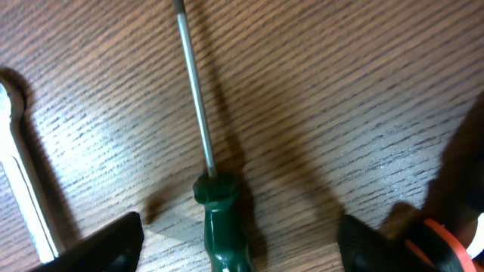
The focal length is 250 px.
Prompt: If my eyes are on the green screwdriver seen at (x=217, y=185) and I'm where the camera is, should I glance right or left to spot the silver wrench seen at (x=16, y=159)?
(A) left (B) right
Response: A

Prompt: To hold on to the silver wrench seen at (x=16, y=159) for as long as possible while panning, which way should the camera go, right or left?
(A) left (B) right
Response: A

